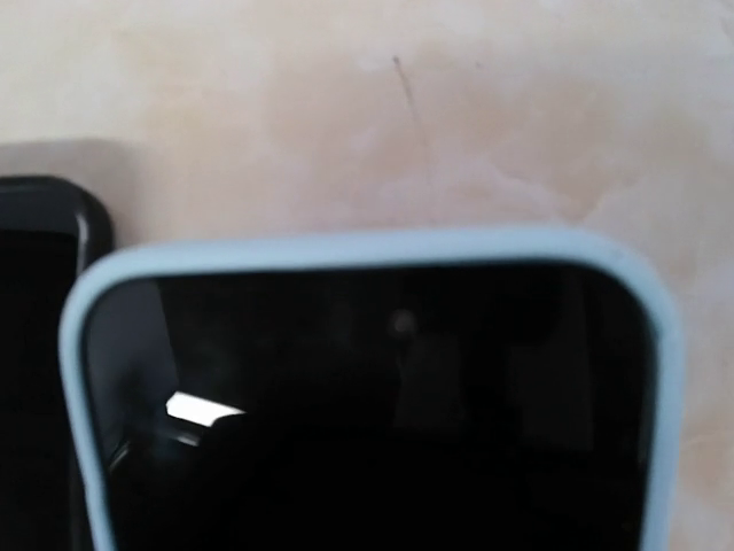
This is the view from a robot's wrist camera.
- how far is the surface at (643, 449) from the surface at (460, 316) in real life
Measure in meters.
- Around 0.049 m.
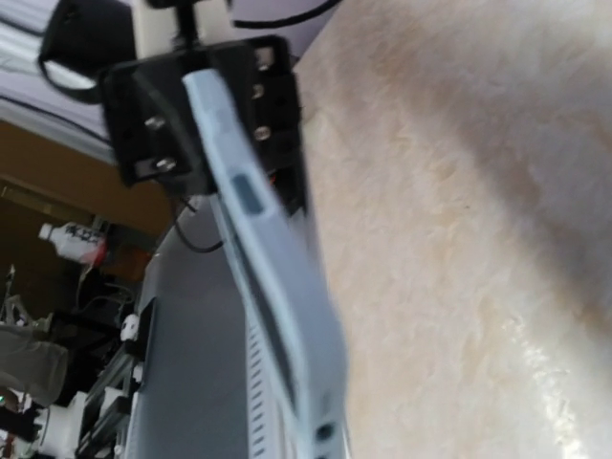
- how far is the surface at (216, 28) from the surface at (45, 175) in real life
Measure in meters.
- Around 1.483 m.
